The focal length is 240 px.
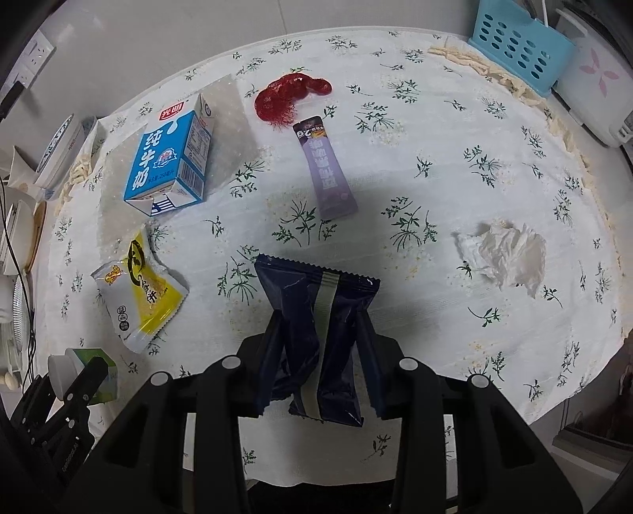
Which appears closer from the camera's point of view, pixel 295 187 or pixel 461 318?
pixel 461 318

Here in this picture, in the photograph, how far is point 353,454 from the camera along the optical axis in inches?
5.19

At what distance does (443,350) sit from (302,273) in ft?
0.365

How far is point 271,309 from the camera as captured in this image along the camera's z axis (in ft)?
0.533

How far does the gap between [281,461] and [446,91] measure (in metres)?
0.386

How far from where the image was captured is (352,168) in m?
0.185

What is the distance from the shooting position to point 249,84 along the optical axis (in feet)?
0.755

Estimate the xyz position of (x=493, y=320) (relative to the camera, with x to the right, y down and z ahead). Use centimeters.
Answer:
(12.8, 4.7, 14.5)

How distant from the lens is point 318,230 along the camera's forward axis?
0.571ft

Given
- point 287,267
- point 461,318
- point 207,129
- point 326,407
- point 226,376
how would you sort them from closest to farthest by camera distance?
point 226,376
point 326,407
point 287,267
point 461,318
point 207,129

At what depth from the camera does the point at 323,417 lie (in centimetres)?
10.4

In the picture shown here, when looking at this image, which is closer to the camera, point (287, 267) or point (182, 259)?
point (287, 267)

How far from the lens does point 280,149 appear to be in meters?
0.197

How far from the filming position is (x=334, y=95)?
0.210 meters

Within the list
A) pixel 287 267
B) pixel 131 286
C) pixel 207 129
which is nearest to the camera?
pixel 287 267

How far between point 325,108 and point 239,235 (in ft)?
0.480

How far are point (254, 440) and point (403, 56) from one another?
1.429 feet

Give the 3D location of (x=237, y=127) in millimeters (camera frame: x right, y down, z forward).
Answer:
(-85, -131, 210)

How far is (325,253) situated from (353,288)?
52mm

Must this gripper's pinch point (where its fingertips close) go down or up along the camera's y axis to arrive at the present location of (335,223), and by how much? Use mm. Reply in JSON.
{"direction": "up", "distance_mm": 61}

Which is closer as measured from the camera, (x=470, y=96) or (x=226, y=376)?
(x=226, y=376)

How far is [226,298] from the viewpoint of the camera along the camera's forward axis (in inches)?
6.61

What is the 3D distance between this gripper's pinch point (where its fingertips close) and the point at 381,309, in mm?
48

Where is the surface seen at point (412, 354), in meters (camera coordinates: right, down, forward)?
(0.060, 0.065, 0.147)

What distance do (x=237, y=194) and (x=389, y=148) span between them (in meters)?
0.133

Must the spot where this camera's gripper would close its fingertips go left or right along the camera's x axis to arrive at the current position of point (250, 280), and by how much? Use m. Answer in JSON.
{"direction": "left", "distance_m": 0.053}

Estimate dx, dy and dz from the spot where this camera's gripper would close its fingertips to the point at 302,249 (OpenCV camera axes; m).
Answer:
(-0.016, -0.042, 0.043)
